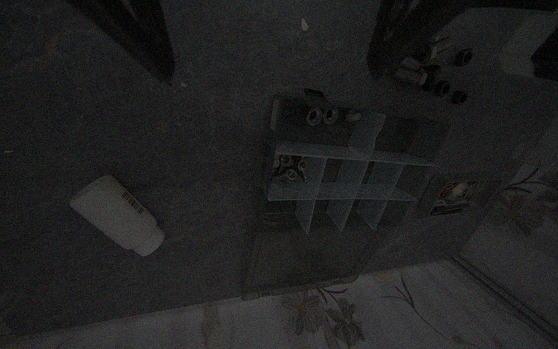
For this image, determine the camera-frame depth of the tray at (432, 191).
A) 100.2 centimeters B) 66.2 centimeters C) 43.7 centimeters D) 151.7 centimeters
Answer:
C)
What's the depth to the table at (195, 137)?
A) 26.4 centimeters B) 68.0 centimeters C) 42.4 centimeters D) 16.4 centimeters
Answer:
A)
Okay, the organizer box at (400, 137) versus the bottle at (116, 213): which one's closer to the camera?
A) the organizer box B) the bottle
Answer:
B)
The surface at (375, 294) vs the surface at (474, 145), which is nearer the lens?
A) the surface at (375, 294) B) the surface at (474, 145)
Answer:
B)
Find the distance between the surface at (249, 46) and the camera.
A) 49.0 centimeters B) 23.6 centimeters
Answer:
B)
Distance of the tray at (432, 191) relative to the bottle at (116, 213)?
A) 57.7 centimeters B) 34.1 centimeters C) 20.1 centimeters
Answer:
A)
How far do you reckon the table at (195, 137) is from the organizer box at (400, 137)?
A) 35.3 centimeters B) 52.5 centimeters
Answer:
A)
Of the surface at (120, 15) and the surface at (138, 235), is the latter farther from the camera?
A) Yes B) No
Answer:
A)
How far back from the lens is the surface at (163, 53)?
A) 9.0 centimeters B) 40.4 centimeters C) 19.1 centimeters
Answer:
A)
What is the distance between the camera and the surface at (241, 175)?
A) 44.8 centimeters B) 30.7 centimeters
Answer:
B)
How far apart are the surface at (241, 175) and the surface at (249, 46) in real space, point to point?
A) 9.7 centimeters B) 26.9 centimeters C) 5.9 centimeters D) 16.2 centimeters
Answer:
D)
